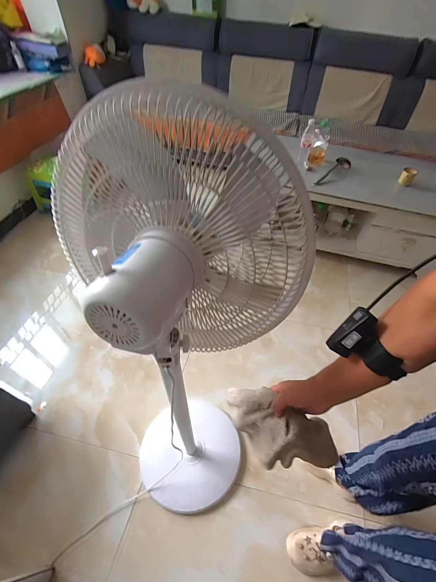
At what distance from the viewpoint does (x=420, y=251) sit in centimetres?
157.4

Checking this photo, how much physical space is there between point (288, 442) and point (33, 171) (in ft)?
6.761

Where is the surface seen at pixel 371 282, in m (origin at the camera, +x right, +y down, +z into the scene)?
(0.961, -0.043, 1.606)

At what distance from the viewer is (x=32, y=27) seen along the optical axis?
2.040 metres

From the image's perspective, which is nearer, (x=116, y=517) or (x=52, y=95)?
(x=116, y=517)

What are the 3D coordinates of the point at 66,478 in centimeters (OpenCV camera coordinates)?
(-54.9, 68.7, 93.4)

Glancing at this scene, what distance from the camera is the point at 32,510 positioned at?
873 mm

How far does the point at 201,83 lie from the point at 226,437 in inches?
106.43

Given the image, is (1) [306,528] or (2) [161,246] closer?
(2) [161,246]

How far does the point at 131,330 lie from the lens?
0.278m

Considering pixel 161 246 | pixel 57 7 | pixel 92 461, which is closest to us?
pixel 161 246

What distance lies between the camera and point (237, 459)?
3.130 ft

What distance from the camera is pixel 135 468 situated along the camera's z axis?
942 millimetres

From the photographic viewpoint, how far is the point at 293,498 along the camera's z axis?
881mm

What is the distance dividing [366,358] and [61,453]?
1.150 metres

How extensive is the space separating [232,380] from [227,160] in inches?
42.21

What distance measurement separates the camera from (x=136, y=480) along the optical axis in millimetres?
914

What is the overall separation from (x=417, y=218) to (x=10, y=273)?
8.073ft

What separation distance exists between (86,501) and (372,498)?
3.123ft

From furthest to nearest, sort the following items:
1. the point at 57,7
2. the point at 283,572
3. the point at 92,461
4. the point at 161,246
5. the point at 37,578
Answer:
the point at 57,7 → the point at 92,461 → the point at 283,572 → the point at 37,578 → the point at 161,246

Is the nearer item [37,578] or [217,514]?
[37,578]

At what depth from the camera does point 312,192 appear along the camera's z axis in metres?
1.485

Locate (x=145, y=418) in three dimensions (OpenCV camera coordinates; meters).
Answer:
(-0.297, 0.537, 1.075)
